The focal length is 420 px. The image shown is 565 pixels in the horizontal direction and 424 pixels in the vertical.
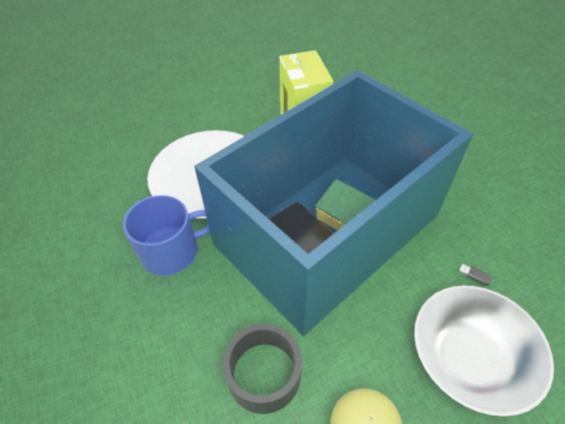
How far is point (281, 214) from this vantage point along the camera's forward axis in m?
0.674

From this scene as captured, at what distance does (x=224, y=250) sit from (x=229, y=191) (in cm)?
15.3

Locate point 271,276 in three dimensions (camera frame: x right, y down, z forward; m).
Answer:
(-0.014, 0.080, 0.525)

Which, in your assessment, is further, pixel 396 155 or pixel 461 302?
pixel 396 155

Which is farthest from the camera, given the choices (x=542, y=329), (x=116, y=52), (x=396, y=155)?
(x=116, y=52)

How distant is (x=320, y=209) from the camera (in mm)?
632

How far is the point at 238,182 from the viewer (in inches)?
22.93

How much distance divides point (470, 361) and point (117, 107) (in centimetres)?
77.5

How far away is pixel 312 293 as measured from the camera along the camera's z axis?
481 millimetres

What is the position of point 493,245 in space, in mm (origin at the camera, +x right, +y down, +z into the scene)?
(320, 50, 646)

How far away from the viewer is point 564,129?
80.9 centimetres

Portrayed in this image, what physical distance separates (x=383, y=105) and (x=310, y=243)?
9.07 inches

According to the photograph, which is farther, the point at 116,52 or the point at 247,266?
the point at 116,52

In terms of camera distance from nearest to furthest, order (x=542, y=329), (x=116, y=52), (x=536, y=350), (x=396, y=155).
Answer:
(x=536, y=350), (x=542, y=329), (x=396, y=155), (x=116, y=52)

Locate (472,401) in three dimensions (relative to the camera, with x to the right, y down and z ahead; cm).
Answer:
(21.8, 21.7, 48.7)

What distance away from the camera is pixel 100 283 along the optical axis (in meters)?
0.613

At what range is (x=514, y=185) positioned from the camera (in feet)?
2.368

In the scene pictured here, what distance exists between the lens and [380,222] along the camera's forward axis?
0.497 meters

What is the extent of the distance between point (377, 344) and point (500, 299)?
0.550ft

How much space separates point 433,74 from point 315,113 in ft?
1.475

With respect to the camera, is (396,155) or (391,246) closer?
(391,246)

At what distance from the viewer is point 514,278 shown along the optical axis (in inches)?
23.97

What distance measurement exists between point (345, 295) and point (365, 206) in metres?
0.135
